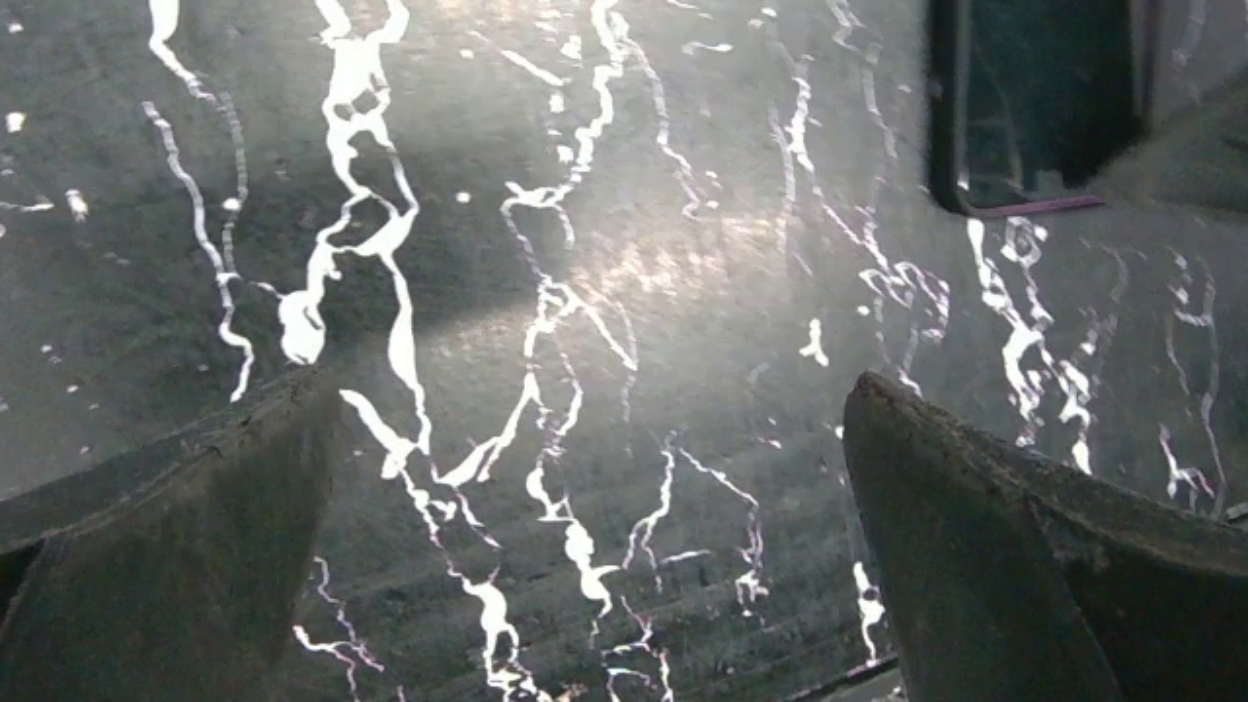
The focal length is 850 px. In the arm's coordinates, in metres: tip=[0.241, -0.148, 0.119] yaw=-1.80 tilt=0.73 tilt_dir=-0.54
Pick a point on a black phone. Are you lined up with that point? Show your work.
Black phone: at (1040, 65)
Going straight down, the gripper lands at: (500, 284)
Error right in the image ≈ 0.171 m
Error up in the image ≈ 0.065 m
Image right, in the arm's axes = (cos(yaw), sin(yaw)) = (cos(-1.80), sin(-1.80)) = (-0.227, -0.974)
Image up, in the arm's axes = (-sin(yaw), cos(yaw)) = (0.974, -0.227)
Move = error right × image right + error up × image up = 0.171 × (-0.227, -0.974) + 0.065 × (0.974, -0.227) = (0.024, -0.181) m
New position = tip + move = (0.241, -0.148) + (0.024, -0.181) = (0.265, -0.329) m
Length of the move = √(0.024² + (-0.181)²) = 0.183 m
Lined up (within 0.02 m)? 0.183 ≥ 0.02, so no
